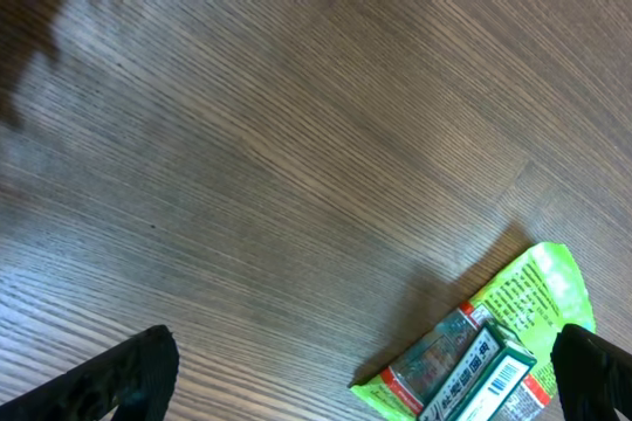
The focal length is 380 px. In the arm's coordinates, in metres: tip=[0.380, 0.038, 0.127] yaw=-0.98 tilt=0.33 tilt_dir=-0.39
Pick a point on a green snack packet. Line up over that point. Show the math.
Green snack packet: pixel (531, 297)
Going straight down, the gripper lands at: (301, 205)
Offset right in the image ≈ 0.163 m
Offset up in the image ≈ -0.077 m
Image right, in the arm's axes = (cos(yaw), sin(yaw)) = (cos(-0.98), sin(-0.98)) = (0.557, -0.830)
Image up, in the arm's axes = (-sin(yaw), cos(yaw)) = (0.830, 0.557)
Move = offset right · image right + offset up · image up = 0.163 · (0.557, -0.830) + (-0.077) · (0.830, 0.557) = (0.027, -0.178) m
New position = tip + move = (0.380, 0.038) + (0.027, -0.178) = (0.407, -0.140) m
Length of the move = √(0.027² + (-0.178)²) = 0.180 m
Lined up before the move (within 0.02 m)? 0.180 ≥ 0.02, so no
